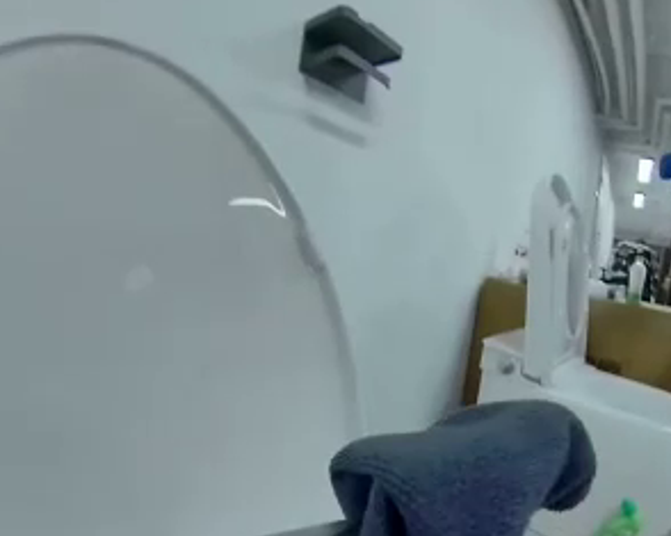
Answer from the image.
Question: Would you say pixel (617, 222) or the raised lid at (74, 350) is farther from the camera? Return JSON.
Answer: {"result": "pixel (617, 222)"}

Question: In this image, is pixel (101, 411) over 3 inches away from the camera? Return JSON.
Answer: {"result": true}

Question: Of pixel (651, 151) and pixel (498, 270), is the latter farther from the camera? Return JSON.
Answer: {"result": false}

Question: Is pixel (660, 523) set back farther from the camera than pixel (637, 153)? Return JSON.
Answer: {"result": false}

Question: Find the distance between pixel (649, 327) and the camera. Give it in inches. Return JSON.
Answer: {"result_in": 31.7}

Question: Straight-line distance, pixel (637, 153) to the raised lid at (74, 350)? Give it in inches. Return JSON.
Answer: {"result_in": 236.7}

